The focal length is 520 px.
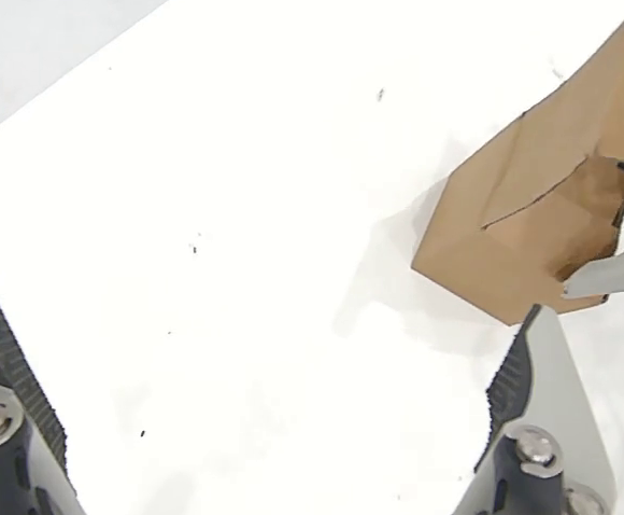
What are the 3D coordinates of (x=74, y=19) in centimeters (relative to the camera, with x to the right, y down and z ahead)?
(-51.0, -51.4, 108.3)

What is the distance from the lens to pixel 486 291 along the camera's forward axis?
32.9 centimetres

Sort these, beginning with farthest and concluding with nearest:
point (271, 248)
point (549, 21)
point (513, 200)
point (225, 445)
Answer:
point (549, 21), point (271, 248), point (225, 445), point (513, 200)

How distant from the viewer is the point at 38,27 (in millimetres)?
1055

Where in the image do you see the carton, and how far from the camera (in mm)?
[506,226], 281 mm

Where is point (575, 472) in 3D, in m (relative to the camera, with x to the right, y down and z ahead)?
(0.044, 0.036, 0.088)

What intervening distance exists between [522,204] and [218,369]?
18.2 centimetres

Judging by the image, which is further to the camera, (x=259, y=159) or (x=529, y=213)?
(x=259, y=159)

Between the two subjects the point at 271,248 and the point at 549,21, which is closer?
the point at 271,248

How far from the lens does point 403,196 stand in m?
0.36

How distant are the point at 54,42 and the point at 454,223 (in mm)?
1064

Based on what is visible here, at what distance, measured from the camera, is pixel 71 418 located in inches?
10.41

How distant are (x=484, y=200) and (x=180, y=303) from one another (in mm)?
181

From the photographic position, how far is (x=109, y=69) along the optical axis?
32.7cm

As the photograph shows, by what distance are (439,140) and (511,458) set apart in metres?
0.32

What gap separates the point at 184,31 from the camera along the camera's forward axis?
0.35 m

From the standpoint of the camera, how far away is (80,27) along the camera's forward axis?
1081 millimetres

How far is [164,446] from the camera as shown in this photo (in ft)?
0.90
